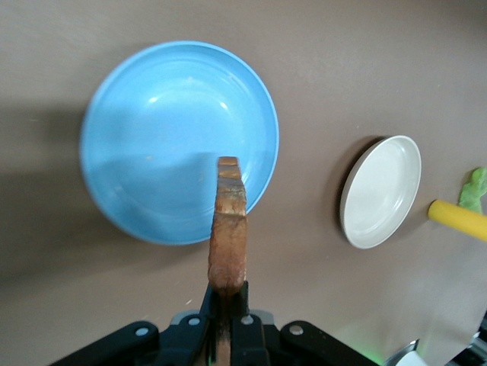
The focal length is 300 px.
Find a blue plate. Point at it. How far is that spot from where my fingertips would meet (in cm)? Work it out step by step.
Where the fingertips would meet: pixel (227, 297), depth ≈ 16.4 cm
Blue plate: pixel (183, 104), depth ≈ 28.9 cm
Ahead = object depth − fingertip depth = 28.9 − 16.4 = 12.5 cm
Right of the fingertips ≈ -5.1 cm
Down from the fingertips ≈ -14.2 cm
Total distance = √(ahead² + right² + down²) = √(12.5² + (-5.1)² + (-14.2)²) = 19.6 cm
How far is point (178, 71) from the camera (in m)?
0.27
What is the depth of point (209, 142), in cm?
31.4
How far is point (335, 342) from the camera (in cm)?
10.2
